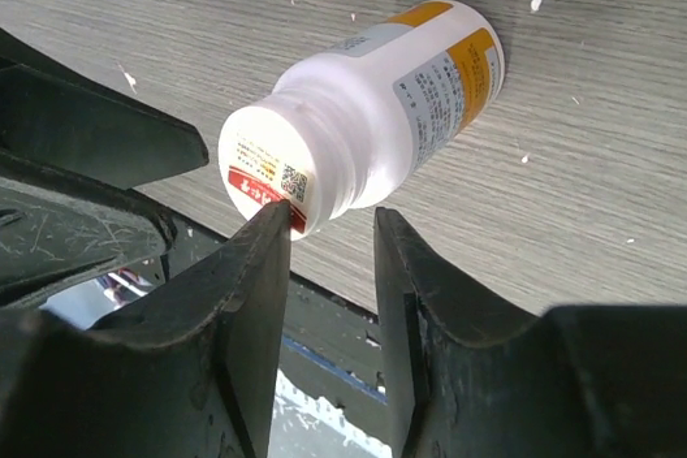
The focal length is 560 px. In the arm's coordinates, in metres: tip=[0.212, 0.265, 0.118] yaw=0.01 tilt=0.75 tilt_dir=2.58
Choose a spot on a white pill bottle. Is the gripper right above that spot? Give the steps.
White pill bottle: at (368, 106)
Spot straight below the gripper: (330, 215)
Error right in the image ≈ -0.004 m
Error up in the image ≈ 0.024 m
Image right, in the arm's axes = (cos(yaw), sin(yaw)) = (cos(0.01), sin(0.01)) = (1.000, 0.010)
Image up, in the arm's axes = (-sin(yaw), cos(yaw)) = (-0.010, 1.000)
Move = error right × image right + error up × image up = -0.004 × (1.000, 0.010) + 0.024 × (-0.010, 1.000) = (-0.004, 0.024) m
Goal = tip + move = (0.212, 0.265) + (-0.004, 0.024) = (0.208, 0.289) m
Length of the move = √((-0.004)² + 0.024²) = 0.024 m
Lined up (within 0.02 m)? 0.024 ≥ 0.02, so no
